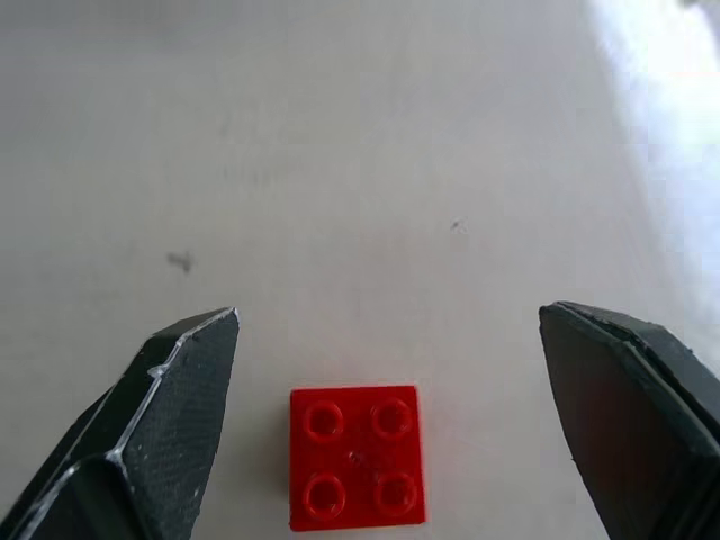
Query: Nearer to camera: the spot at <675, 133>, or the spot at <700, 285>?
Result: spot at <700, 285>
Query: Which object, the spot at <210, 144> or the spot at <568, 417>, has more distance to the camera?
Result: spot at <210, 144>
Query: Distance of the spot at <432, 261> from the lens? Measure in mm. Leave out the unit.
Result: 162
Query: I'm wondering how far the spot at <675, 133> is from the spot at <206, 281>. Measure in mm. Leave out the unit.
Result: 205
